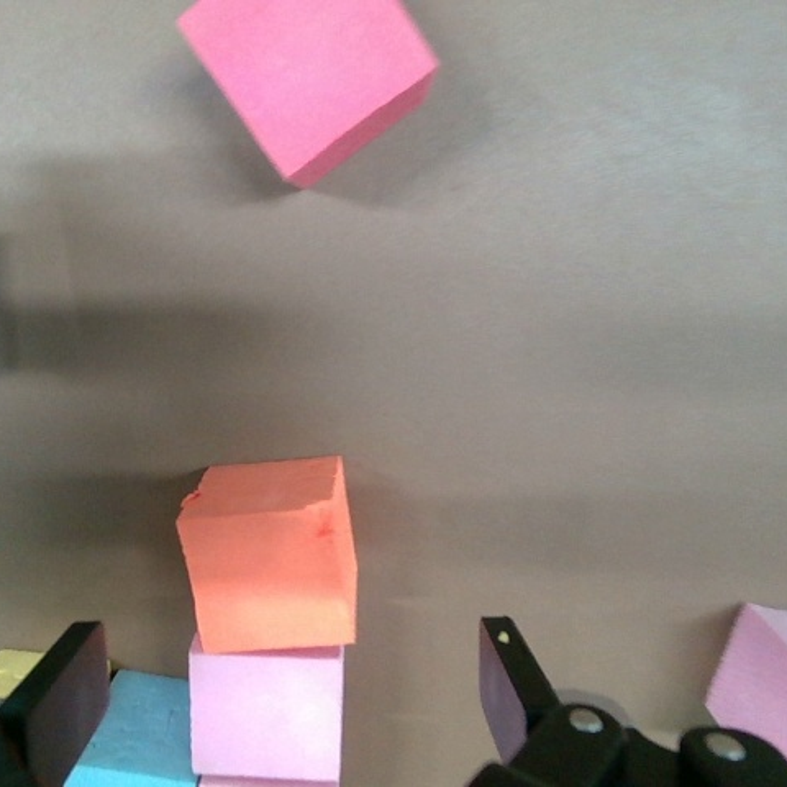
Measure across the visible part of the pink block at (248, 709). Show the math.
Real size ~ 6.2 cm
Opposite edges: (191, 706), (341, 716)
Size in the image = sqrt((341 - 191)**2 + (716 - 706)**2) = 150 px
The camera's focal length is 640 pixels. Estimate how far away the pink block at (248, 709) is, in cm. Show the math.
Depth = focal length * real size / size in the image = 640 * 6.2 / 150 = 26.5 cm
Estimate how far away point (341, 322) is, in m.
0.274
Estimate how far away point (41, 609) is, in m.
0.323
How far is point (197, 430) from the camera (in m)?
0.291
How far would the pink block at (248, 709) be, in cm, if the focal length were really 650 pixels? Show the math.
Depth = focal length * real size / size in the image = 650 * 6.2 / 150 = 26.9 cm
